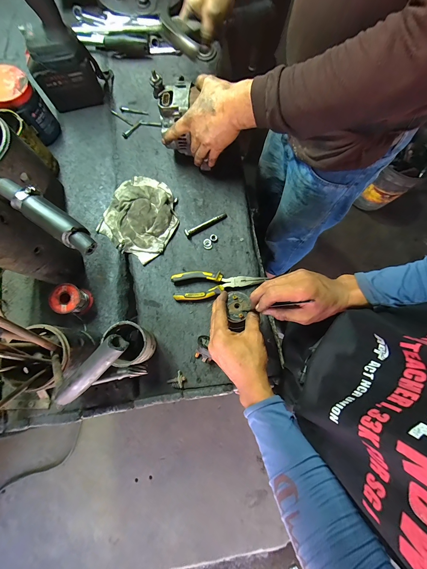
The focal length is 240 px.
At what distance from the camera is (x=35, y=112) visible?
0.502 m

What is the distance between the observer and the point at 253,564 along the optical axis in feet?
4.472

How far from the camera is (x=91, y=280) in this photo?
0.498 meters

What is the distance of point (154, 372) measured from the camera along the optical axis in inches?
18.49

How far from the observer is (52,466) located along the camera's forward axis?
119.3cm

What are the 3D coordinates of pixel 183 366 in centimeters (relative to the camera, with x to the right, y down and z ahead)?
(-5.9, 16.1, 47.3)

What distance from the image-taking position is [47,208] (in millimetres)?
274

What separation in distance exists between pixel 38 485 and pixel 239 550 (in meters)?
1.027

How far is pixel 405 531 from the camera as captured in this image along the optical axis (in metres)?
0.177

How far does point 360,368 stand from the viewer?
0.281m

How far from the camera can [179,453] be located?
4.058 feet

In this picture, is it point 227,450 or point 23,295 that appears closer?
point 23,295

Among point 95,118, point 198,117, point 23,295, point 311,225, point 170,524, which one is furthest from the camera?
point 170,524

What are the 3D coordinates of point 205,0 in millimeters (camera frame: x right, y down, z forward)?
(-16, -554, 473)

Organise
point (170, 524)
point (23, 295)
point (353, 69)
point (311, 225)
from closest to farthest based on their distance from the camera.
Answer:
1. point (353, 69)
2. point (23, 295)
3. point (311, 225)
4. point (170, 524)

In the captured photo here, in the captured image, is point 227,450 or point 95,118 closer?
point 95,118

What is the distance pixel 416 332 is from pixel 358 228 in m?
1.454

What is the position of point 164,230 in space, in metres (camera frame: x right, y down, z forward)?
(-0.106, -0.117, 0.523)

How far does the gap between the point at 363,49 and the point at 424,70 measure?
0.069m

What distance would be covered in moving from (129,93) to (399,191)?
1.309m

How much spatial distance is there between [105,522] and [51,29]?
1.769 metres

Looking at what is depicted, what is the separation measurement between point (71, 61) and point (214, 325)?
0.602 metres
